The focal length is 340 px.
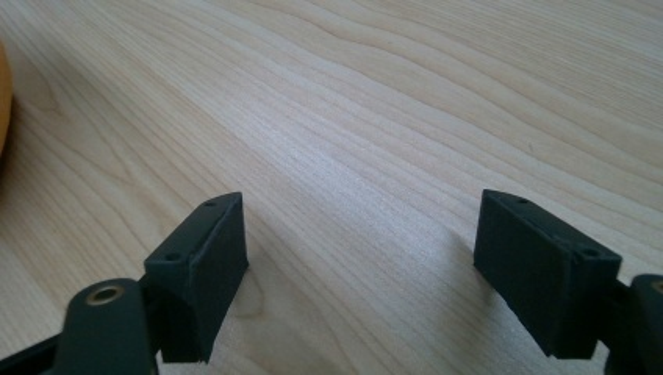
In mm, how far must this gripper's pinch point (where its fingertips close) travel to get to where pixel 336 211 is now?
7

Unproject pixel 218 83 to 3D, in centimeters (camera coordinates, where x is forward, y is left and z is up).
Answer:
(14.3, 4.7, 4.4)

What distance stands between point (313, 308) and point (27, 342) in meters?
0.08

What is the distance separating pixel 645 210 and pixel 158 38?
20.6 centimetres

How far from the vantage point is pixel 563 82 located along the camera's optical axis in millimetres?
142

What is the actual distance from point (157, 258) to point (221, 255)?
1.4cm

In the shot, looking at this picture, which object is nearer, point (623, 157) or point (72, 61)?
point (623, 157)

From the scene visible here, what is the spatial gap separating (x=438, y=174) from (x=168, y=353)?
96mm

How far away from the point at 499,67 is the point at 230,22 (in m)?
0.13

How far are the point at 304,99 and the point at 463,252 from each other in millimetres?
83

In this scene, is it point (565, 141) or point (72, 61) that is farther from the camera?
point (72, 61)

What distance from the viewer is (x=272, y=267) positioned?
0.10m

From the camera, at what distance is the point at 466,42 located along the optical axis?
0.15 metres

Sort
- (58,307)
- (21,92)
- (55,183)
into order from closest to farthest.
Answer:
(58,307)
(55,183)
(21,92)

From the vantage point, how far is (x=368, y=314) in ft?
0.32

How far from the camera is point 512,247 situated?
0.244 feet

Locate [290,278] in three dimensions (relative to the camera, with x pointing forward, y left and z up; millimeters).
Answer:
(101, 12, -27)

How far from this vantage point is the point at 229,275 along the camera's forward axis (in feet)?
0.25

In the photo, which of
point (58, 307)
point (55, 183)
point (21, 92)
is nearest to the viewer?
point (58, 307)

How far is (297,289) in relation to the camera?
0.10 meters

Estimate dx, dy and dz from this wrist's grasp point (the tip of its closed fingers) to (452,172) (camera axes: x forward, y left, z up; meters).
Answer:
(0.008, -0.034, 0.012)

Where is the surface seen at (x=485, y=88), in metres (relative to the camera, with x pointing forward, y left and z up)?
(0.141, -0.064, 0.041)

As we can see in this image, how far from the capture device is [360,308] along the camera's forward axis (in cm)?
9.7

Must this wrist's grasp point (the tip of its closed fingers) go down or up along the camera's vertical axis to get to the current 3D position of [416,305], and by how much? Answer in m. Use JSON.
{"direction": "down", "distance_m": 0.027}

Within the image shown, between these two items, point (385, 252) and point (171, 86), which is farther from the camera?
point (171, 86)

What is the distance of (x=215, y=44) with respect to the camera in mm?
156

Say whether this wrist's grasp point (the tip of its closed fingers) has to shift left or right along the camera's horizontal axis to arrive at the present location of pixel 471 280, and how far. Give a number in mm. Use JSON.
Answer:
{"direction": "right", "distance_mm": 33}
